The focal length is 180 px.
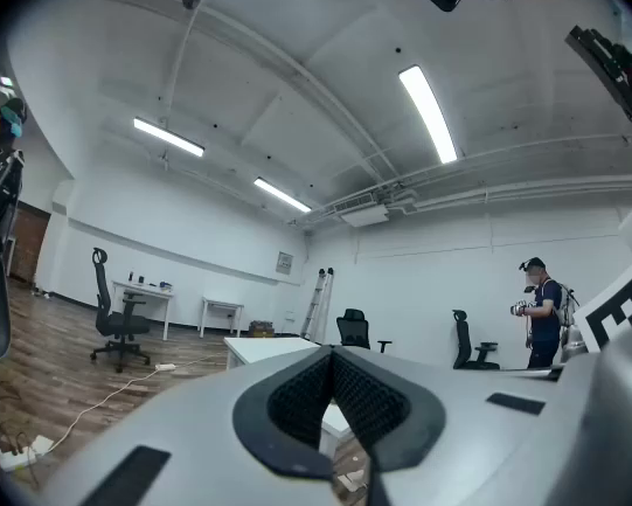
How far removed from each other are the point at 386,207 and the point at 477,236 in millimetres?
1584

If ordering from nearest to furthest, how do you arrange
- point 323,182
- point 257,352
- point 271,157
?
point 257,352
point 271,157
point 323,182

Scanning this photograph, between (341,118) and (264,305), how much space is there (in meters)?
4.070

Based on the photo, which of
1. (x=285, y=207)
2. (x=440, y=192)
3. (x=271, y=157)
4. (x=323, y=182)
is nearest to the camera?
(x=440, y=192)

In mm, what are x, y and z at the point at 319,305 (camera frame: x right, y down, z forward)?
(71, 1175, 3823)

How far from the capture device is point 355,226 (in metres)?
3.776

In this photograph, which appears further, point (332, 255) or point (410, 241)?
point (332, 255)

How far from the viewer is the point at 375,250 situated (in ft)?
11.432

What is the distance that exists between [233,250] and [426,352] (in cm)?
418.3

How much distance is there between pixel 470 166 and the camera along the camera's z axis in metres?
1.934

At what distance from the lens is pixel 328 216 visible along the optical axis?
4.058 metres

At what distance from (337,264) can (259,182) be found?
7.961 feet

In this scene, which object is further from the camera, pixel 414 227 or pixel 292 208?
pixel 292 208

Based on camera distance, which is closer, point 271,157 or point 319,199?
point 271,157

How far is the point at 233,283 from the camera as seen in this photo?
372.0 centimetres

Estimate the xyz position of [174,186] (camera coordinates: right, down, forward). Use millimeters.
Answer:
(-2884, -1381, 3009)

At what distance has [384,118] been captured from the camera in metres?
1.983

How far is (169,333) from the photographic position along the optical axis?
2415 mm

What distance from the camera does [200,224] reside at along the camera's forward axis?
3336 millimetres

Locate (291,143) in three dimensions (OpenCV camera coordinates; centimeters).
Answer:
(-41.3, -178.5, 263.3)

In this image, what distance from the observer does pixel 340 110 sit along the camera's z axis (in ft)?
6.640

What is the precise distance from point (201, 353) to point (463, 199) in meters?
4.415

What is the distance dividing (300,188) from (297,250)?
1887 millimetres
